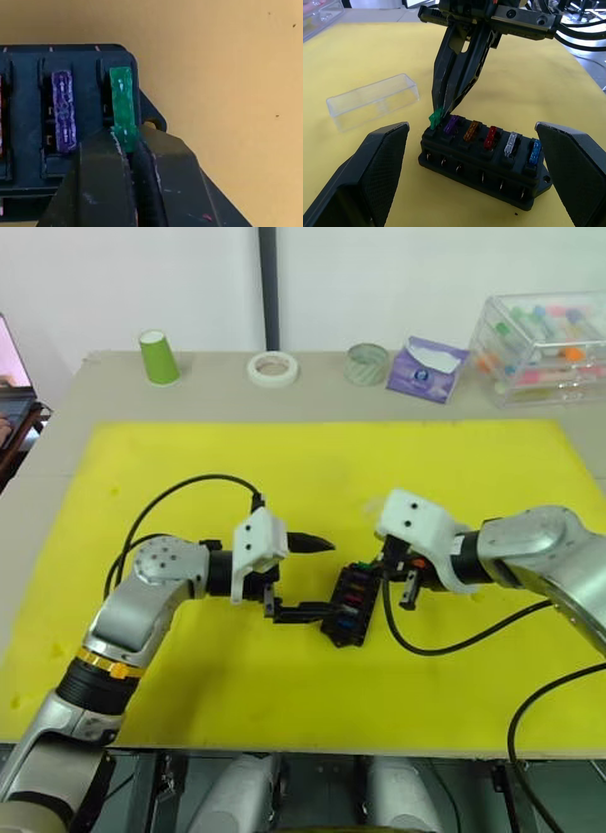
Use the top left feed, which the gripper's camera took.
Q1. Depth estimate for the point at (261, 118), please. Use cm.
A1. 14.6

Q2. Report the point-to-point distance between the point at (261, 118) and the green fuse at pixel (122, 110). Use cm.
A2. 5.6

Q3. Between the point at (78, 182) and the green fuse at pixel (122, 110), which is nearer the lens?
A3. point at (78, 182)

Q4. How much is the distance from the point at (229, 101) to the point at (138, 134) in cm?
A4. 5.2

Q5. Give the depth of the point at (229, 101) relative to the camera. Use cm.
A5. 14.5

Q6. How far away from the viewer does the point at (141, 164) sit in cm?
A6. 8.6

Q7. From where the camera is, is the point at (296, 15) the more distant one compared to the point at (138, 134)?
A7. yes

